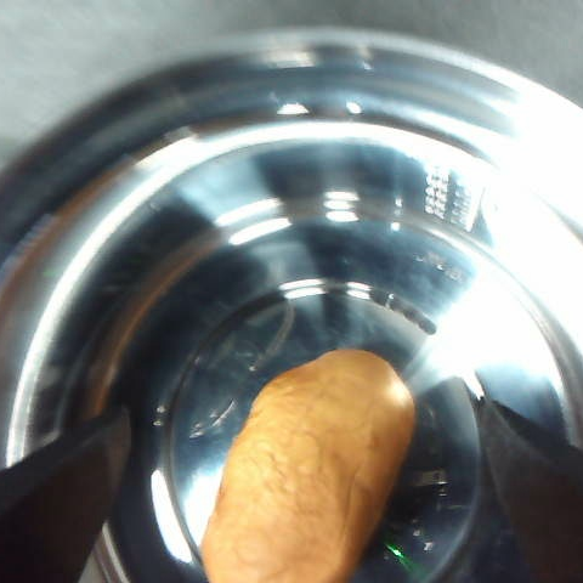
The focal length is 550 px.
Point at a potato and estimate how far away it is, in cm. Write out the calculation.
Position in the image: (318, 450)
Endpoints: (233, 446), (386, 502)
Size in the image = √((386 - 233)² + (502 - 446)²) = 163 px
Actual size ≈ 4.9 cm
Distance from the camera = focal length · actual size / size in the image = 550 · 4.9 / 163 = 16.5 cm
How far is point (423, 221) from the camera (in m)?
0.191
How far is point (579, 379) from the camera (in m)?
0.164
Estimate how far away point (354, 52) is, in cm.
14.2
